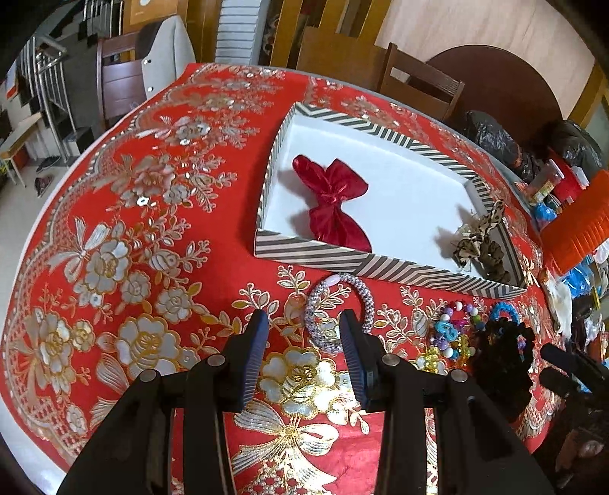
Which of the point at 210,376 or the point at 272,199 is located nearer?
the point at 210,376

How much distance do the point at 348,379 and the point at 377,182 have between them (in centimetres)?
21.6

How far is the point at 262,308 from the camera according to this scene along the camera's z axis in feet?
0.527

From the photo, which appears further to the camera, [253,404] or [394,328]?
[394,328]

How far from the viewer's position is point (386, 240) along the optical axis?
21.6cm

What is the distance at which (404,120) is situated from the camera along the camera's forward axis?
436mm

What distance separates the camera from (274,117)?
0.996ft

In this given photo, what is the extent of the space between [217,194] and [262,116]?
0.176m

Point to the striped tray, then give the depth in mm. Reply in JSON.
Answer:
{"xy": [381, 264], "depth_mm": 167}

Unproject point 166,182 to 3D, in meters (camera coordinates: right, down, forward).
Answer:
(-0.141, -0.075, 0.200)

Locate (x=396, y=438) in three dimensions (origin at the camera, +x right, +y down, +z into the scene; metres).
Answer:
(0.023, 0.047, 0.043)

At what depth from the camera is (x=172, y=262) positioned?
0.161 meters

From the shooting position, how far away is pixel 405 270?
17.2 centimetres

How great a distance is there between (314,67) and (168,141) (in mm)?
873

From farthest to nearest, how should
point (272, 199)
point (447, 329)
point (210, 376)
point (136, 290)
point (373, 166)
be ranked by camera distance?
point (373, 166) > point (272, 199) > point (447, 329) > point (136, 290) > point (210, 376)

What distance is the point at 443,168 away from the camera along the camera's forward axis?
32.0 centimetres

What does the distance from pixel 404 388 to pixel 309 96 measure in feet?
1.561

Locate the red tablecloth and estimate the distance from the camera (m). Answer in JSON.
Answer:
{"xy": [152, 236], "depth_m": 0.167}

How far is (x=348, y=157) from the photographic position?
0.276 metres
